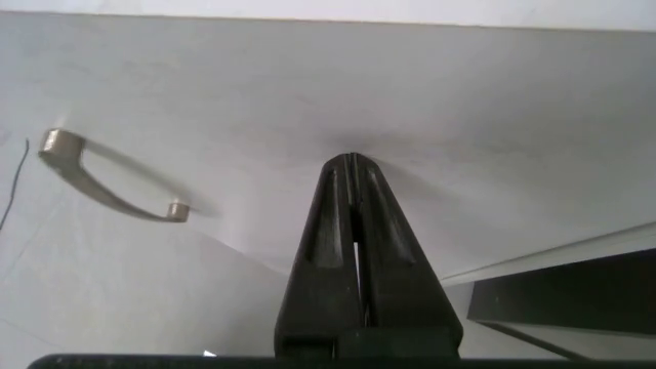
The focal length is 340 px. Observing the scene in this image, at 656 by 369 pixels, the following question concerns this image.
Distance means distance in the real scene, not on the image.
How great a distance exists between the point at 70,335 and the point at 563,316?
3.773ft

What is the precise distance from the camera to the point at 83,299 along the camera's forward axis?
94.2 centimetres

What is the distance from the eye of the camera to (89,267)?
0.962 metres

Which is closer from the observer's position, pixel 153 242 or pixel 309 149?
pixel 309 149

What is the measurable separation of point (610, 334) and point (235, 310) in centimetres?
78.5

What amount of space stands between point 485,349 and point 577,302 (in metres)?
0.469

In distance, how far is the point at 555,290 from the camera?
489 millimetres

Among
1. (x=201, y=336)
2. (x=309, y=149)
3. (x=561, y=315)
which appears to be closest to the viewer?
(x=309, y=149)

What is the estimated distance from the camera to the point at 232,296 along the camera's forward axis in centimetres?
90.8

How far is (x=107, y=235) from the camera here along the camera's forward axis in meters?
0.979

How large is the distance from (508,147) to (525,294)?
578 mm

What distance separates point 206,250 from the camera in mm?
943

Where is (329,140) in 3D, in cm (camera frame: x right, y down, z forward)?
(0.2, -1.6, 12.5)

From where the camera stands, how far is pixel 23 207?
1.029 metres

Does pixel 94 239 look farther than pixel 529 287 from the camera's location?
Yes

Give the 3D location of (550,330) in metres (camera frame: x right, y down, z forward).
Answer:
(0.341, 0.223, 0.505)

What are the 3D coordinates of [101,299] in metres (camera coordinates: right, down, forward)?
(-0.622, 0.325, 0.936)

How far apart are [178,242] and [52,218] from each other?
412 millimetres

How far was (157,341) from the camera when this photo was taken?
0.896 m

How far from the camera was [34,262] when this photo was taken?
98.3 cm

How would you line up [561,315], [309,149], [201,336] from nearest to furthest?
[309,149] → [561,315] → [201,336]

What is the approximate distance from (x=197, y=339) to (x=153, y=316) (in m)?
0.141
